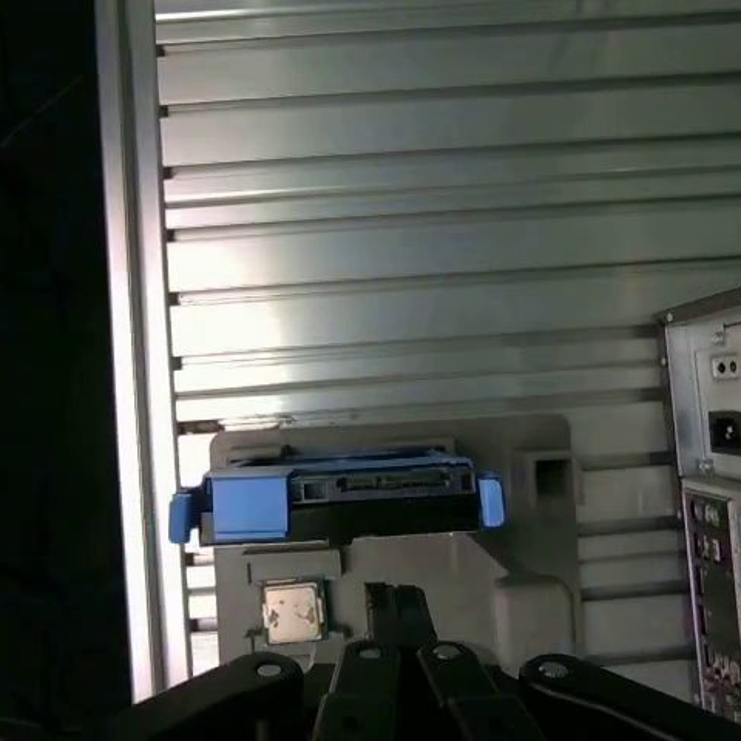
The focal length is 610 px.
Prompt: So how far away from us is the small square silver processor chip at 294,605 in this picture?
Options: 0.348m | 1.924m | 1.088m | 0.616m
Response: 0.348m

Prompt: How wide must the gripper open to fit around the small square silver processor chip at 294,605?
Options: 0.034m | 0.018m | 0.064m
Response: 0.034m

